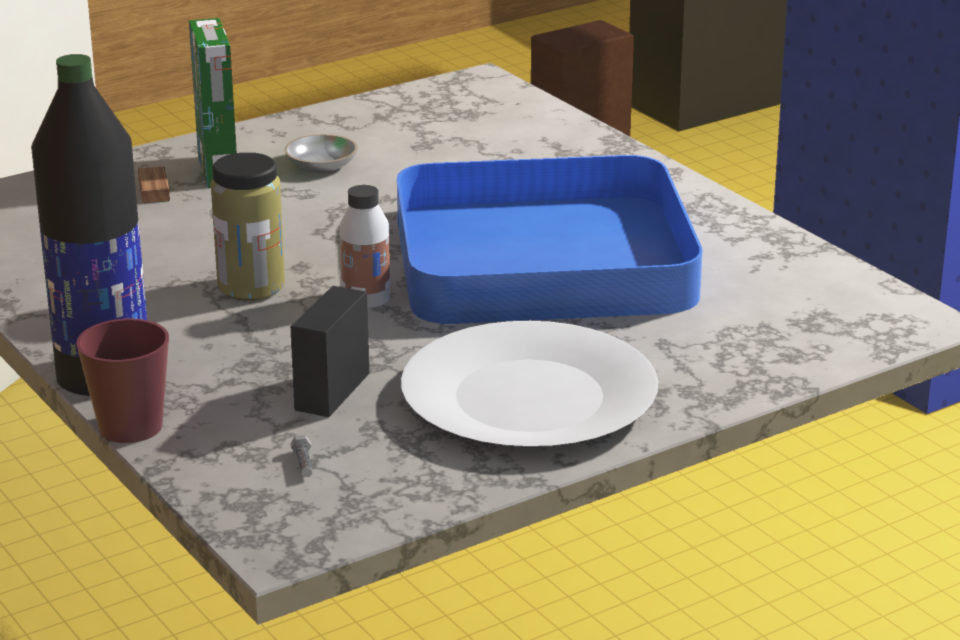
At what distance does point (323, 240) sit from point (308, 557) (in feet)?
1.97

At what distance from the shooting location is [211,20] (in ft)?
7.73

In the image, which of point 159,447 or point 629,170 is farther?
point 629,170

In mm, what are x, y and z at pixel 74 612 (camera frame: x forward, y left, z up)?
(2945, 565, -408)

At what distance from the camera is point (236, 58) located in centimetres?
472.6

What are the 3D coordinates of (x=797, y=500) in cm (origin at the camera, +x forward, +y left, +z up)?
(319.8, -48.1, -27.3)

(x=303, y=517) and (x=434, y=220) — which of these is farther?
(x=434, y=220)

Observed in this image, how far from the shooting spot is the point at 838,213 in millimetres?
3480

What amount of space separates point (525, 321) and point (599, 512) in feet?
3.89

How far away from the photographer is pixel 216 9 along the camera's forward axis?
15.250ft

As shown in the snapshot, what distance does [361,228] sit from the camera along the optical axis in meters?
2.06

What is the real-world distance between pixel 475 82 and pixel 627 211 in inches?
16.92

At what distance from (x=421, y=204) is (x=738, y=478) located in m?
1.12

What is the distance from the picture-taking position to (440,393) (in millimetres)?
1925

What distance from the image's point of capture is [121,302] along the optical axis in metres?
1.91

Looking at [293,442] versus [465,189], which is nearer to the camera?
[293,442]

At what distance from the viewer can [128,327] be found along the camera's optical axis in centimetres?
188.5
